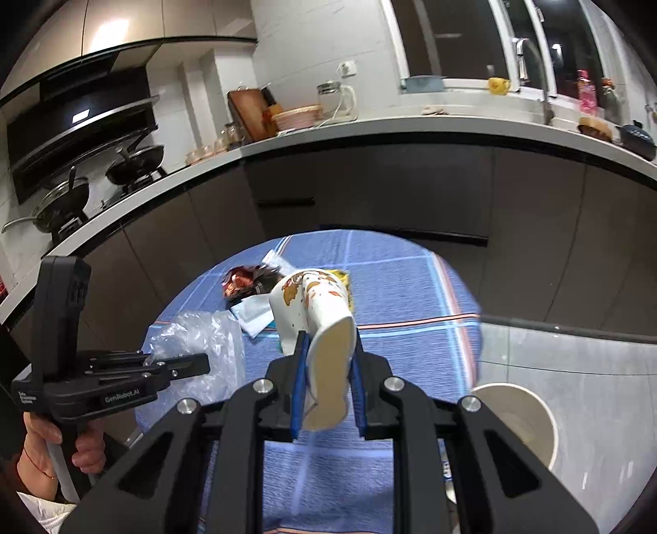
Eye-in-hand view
Estimate depth: the squashed white paper cup at (315, 311).
Approximately 11.2 cm.

Is the round white bin at (521, 414) in front of the spot at pixel (429, 243), as seen from the camera? Return a boolean.
true

Does the gap between the lens and the spot at pixel (120, 206) exceed 100 cm? Return a boolean.
false

